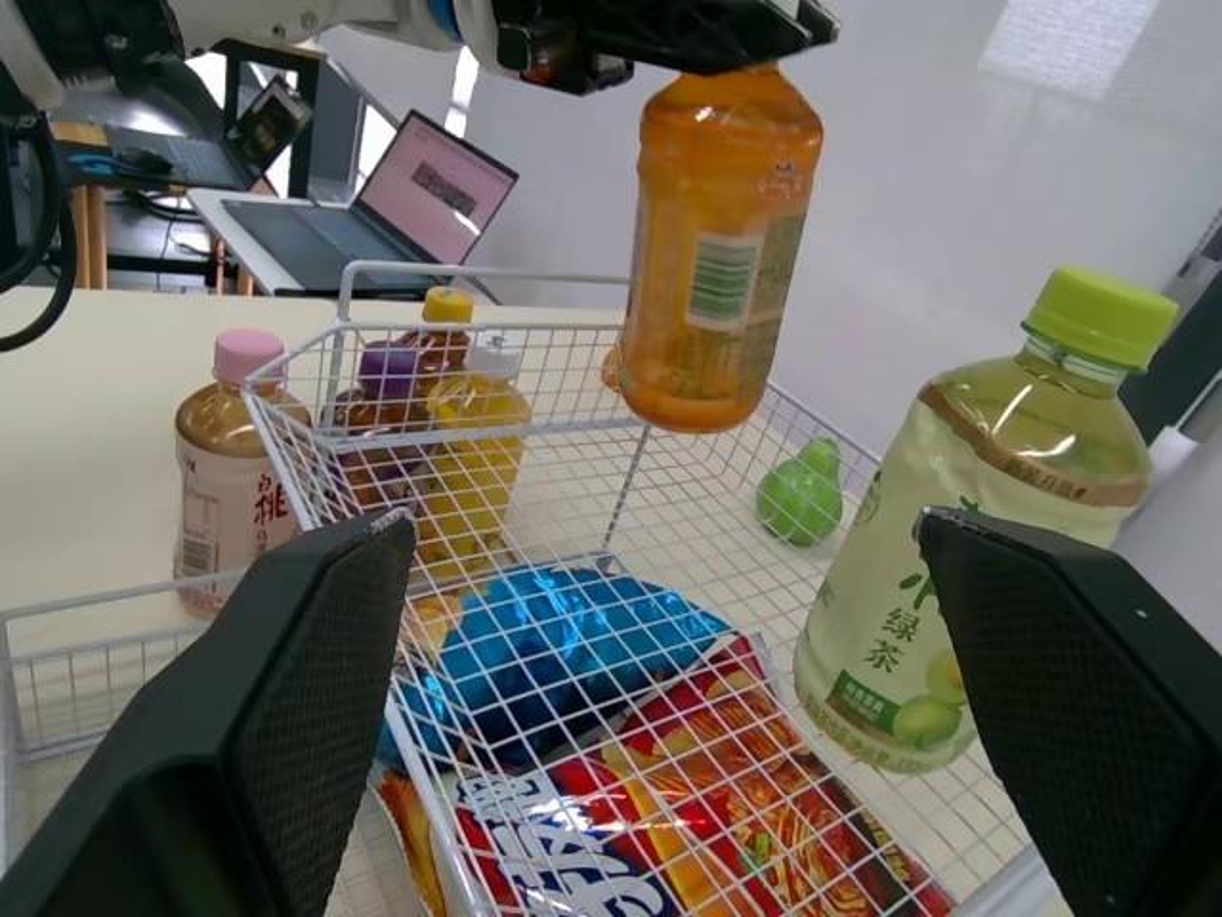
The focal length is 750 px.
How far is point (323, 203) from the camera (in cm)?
127.8
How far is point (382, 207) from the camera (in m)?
1.24
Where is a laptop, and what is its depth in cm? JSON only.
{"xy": [434, 191], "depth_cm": 118.0}
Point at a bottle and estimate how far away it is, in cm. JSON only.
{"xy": [1024, 438], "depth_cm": 17.4}
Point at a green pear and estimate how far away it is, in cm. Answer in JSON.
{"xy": [799, 507], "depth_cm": 60.1}
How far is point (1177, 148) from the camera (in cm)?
60.3
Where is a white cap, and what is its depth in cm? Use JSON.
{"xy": [493, 358], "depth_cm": 40.2}
